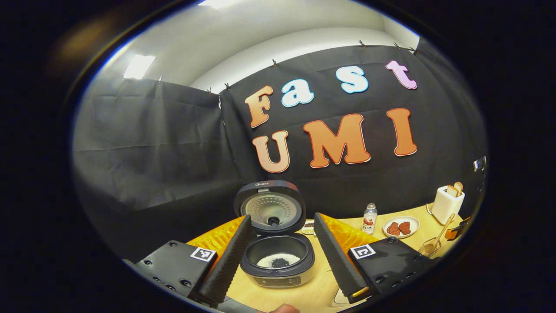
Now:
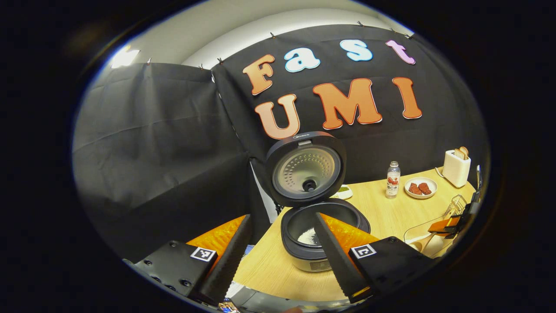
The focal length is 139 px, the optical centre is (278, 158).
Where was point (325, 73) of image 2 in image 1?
[317, 109]
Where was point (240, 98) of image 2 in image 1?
[241, 127]
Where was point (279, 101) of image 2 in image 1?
[272, 136]
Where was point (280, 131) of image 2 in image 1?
[273, 165]
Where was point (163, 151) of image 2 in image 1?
[166, 170]
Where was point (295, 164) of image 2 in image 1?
[259, 204]
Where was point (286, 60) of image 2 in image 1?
[283, 93]
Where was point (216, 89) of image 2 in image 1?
[221, 115]
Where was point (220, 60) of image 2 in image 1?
[227, 85]
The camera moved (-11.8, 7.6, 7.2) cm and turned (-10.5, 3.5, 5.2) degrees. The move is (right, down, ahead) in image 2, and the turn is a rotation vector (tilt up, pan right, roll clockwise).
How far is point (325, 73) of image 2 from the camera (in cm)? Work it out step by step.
In image 1: (317, 109)
Lens distortion: too large to triangulate
Estimated depth ≈ 63.7 cm
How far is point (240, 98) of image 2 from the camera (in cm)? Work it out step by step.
In image 1: (241, 127)
Lens distortion: too large to triangulate
Estimated depth ≈ 100.4 cm
